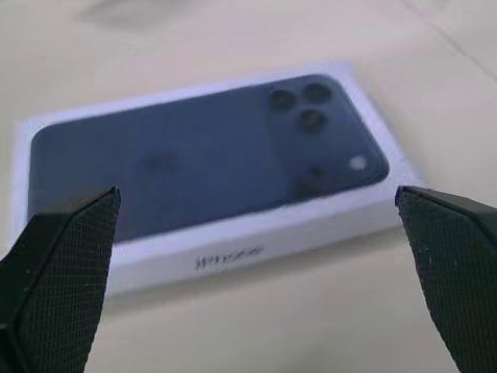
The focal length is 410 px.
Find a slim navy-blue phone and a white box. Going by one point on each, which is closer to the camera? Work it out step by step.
Slim navy-blue phone: at (284, 120), depth ≈ 19.5 cm
White box: at (247, 240), depth ≈ 16.0 cm
Compare the depths: 16.0 < 19.5
Answer: white box
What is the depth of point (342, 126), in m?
0.19
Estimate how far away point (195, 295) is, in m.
0.17
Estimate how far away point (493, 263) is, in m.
0.07
